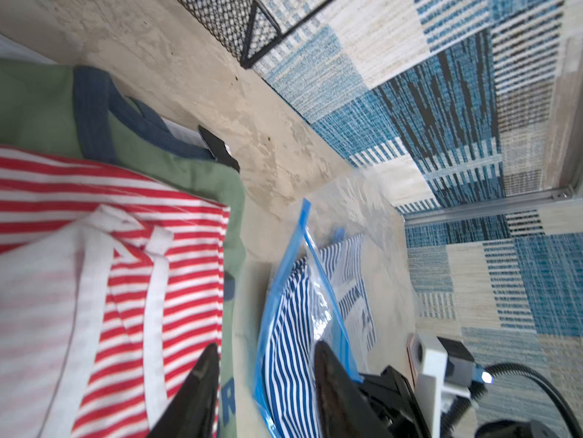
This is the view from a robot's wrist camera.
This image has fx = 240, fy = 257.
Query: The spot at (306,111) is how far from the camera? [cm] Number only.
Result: 42.6
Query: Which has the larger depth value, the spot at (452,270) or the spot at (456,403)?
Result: spot at (452,270)
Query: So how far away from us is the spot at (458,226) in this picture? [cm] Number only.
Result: 80.7
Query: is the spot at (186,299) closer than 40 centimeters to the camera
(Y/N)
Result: Y.
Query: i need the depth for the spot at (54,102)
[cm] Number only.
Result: 12.3
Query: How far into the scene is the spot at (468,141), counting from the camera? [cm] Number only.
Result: 51.7
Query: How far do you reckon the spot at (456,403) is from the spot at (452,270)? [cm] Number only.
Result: 59.6
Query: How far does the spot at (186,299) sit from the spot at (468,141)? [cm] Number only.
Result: 58.4
